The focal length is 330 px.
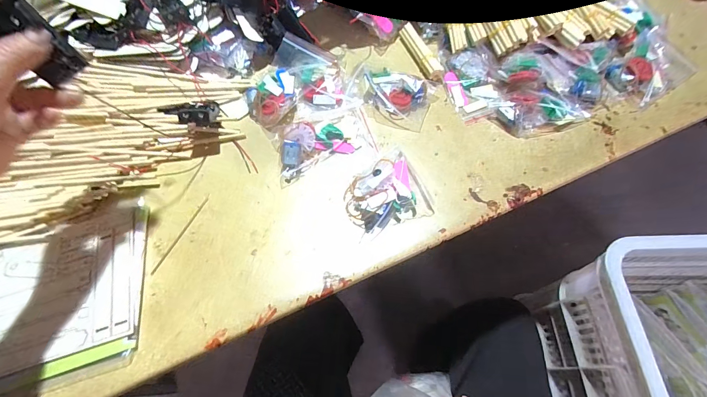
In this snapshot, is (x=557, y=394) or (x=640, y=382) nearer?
(x=640, y=382)

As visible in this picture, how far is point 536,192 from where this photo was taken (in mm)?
349

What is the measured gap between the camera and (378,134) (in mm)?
389

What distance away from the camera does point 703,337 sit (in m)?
0.459

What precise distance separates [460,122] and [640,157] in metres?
1.226

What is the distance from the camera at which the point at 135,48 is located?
0.416 metres

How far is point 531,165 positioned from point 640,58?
21.4 centimetres

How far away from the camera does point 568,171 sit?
35.5 cm

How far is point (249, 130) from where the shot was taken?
40.0cm

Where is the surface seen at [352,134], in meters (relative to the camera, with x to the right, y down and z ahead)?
(-0.001, -0.074, 0.387)

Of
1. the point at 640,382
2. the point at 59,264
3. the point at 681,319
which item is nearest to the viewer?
the point at 59,264

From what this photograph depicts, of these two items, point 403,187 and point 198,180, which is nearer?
point 403,187

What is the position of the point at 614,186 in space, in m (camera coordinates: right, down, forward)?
(1.002, -0.047, 1.272)

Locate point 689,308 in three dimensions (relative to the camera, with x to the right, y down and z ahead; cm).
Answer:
(48.5, 15.9, 47.7)

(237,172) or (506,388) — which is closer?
(237,172)

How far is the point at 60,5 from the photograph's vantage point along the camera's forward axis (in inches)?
18.78

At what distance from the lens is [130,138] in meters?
0.378

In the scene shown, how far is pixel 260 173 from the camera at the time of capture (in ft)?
1.221

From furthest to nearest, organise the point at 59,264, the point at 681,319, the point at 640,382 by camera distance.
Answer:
1. the point at 681,319
2. the point at 640,382
3. the point at 59,264

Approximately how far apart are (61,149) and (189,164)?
13.9 cm

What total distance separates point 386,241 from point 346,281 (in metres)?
0.055

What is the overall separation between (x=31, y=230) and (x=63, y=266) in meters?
0.066

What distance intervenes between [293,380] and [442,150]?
363 mm
